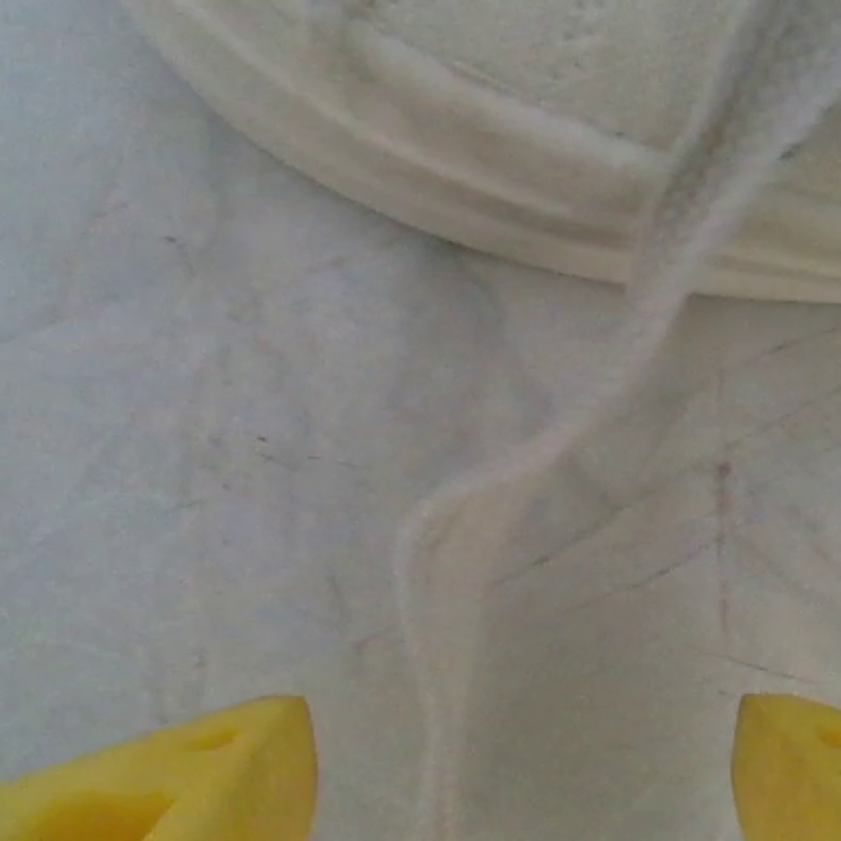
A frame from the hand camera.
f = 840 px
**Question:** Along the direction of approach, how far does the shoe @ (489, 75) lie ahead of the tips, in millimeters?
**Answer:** Around 19 mm forward.

